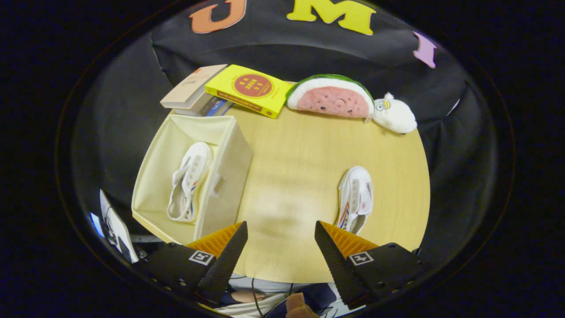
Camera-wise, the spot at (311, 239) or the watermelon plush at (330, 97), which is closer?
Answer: The spot at (311, 239).
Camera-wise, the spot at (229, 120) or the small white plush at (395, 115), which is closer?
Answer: The spot at (229, 120).
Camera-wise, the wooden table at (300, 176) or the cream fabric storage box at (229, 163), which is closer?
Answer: The cream fabric storage box.
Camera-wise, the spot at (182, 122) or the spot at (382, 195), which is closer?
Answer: The spot at (182, 122).
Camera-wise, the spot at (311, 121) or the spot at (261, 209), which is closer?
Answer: The spot at (261, 209).
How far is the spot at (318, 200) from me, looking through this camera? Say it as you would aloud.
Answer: Thirty-three centimetres.
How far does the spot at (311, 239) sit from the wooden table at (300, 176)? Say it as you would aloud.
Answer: Eighteen centimetres.
